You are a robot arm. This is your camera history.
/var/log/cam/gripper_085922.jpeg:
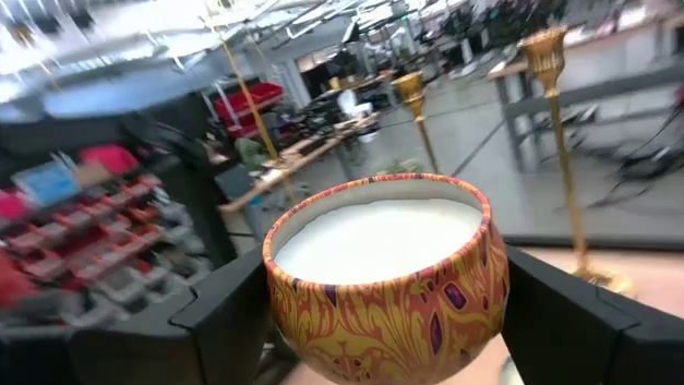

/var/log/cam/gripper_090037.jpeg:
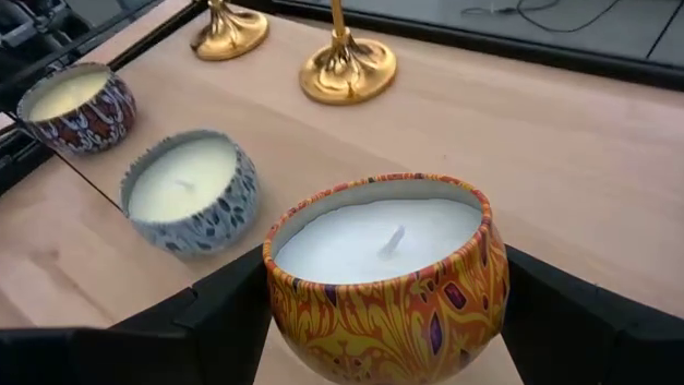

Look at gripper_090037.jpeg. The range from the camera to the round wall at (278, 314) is 0.09 m.
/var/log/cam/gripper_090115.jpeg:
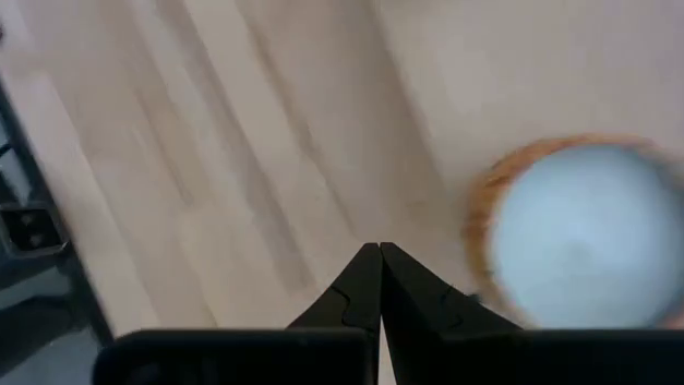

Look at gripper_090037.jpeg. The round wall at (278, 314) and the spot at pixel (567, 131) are 0.39 m apart.
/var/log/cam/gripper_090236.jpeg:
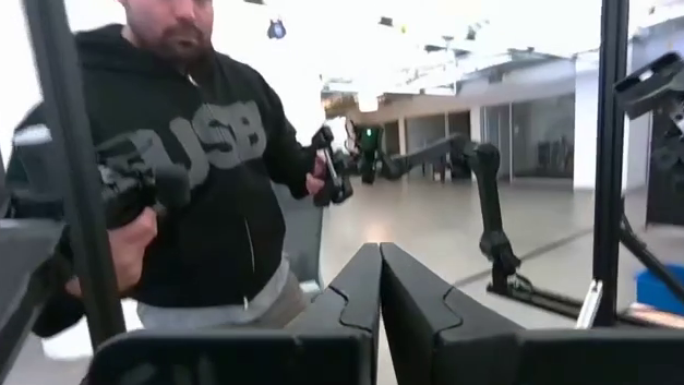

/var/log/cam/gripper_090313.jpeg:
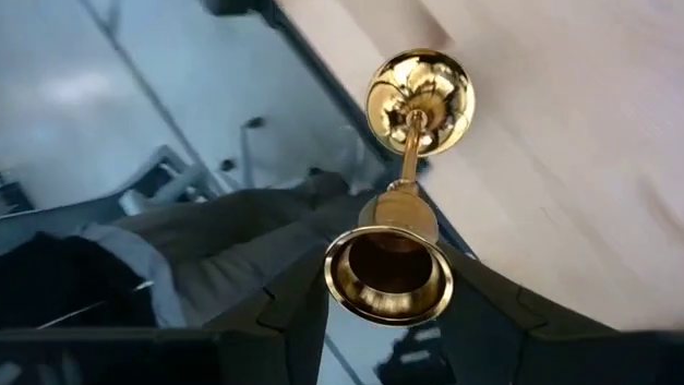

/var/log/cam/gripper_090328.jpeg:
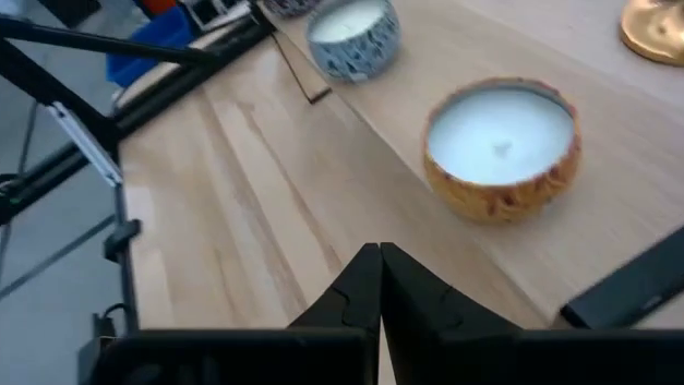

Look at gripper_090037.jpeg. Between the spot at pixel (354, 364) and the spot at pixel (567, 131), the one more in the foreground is the spot at pixel (354, 364).
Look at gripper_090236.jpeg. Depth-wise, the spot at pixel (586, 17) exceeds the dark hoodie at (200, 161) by 3.64 m.
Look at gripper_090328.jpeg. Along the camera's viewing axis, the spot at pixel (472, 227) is 0.16 m out.
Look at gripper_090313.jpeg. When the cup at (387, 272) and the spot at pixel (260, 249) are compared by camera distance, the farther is the spot at pixel (260, 249).
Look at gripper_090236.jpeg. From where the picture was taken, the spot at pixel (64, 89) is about 0.23 m away.
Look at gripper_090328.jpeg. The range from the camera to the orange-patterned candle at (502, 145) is 0.14 m.
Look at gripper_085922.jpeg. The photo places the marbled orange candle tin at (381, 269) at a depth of 0.09 m.
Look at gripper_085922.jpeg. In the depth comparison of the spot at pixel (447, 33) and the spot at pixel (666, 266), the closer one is the spot at pixel (666, 266).
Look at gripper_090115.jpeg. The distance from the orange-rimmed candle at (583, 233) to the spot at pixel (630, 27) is 0.08 m.
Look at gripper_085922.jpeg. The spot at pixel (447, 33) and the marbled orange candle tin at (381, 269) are 5.81 m apart.
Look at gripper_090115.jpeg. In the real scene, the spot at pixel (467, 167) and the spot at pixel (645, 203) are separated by 0.05 m, point to point.
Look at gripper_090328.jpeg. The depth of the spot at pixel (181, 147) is 0.56 m.
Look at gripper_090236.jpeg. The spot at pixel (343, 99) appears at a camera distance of 5.99 m.
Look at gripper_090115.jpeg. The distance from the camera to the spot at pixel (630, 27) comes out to 0.12 m.
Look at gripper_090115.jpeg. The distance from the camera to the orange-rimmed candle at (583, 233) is 0.09 m.
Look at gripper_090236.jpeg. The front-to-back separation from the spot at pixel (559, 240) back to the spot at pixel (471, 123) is 1.76 m.
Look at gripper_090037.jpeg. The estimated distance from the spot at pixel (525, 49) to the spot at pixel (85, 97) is 0.46 m.
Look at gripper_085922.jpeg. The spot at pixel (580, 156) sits 2.61 m from the camera.
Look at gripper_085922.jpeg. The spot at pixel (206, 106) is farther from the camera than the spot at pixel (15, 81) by 1.28 m.
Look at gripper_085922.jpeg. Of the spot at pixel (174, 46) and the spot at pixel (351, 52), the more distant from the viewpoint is the spot at pixel (351, 52).
